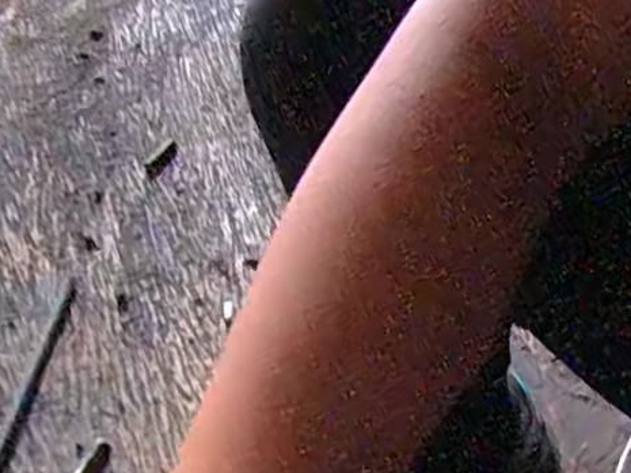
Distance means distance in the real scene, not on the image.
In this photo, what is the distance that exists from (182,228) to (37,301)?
160 mm

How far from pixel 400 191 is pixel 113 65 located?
32.74 inches

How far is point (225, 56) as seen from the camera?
1037mm

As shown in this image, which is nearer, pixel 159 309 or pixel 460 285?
pixel 460 285

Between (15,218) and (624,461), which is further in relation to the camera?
(15,218)

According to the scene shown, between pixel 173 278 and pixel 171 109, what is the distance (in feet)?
0.887

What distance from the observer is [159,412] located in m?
0.723

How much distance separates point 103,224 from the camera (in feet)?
2.857

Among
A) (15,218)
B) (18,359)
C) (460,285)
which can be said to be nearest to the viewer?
(460,285)

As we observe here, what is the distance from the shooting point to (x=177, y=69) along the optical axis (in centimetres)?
102.4

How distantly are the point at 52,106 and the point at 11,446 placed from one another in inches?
17.43

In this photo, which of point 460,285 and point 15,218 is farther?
point 15,218

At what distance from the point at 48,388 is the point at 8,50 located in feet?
1.751

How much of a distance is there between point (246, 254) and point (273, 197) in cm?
8.0

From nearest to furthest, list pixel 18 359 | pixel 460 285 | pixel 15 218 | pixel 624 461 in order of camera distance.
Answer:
pixel 460 285, pixel 624 461, pixel 18 359, pixel 15 218

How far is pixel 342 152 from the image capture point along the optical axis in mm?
255

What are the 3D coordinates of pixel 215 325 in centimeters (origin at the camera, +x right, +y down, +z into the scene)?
(-9.5, 8.7, 76.8)

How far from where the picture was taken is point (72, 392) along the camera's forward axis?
73.8 cm

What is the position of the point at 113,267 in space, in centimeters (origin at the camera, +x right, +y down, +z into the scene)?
(-20.6, 3.1, 82.7)

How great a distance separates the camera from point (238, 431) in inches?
9.60

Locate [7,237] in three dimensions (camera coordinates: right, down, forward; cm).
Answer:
(-32.3, 0.0, 86.1)

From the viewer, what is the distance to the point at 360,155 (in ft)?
0.846

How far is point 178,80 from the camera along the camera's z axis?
1016 millimetres
